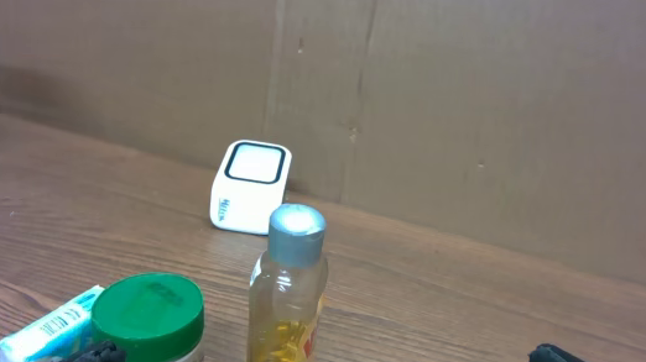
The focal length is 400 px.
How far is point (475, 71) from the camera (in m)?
0.535
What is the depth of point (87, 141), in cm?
73.3
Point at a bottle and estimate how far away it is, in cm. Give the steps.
Location: (291, 271)
Edges: (249, 318), (315, 328)
Apparent size = sqrt((315 - 249)**2 + (328 - 318)**2) = 67 px
Actual size ~ 3.9 cm
Distance from the camera = focal length * actual size / apparent size = 400 * 3.9 / 67 = 23.3 cm
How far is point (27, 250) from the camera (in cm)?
41.5
